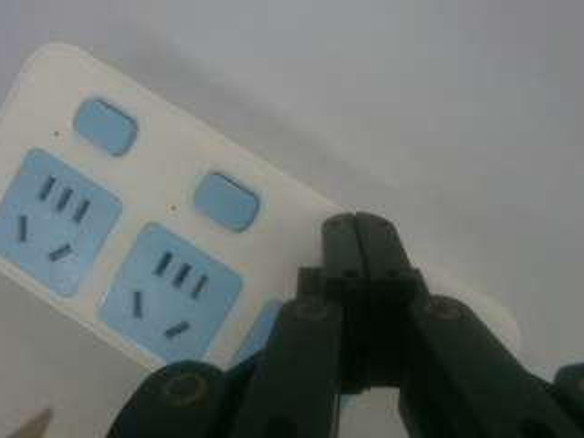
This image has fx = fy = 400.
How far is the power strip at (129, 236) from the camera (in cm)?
11.9
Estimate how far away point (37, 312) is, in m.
0.149
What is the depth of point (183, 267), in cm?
11.4
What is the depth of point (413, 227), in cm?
13.8
